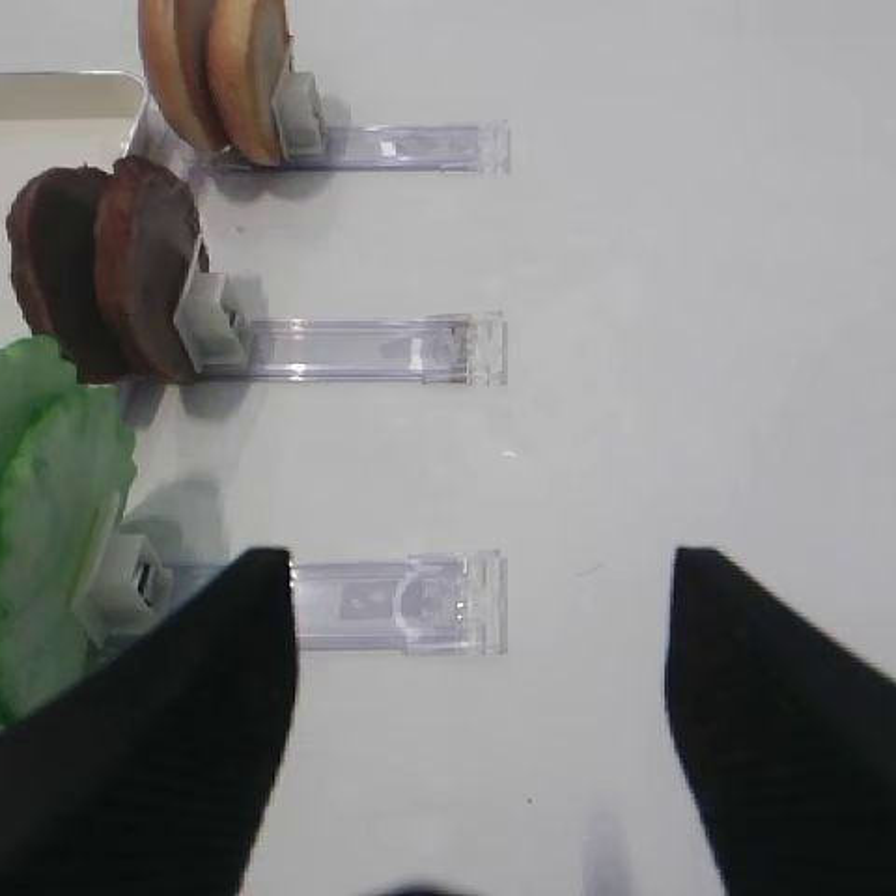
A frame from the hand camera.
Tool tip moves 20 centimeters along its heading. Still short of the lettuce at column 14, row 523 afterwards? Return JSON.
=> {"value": false}
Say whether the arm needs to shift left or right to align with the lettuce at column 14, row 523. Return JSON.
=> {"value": "left"}
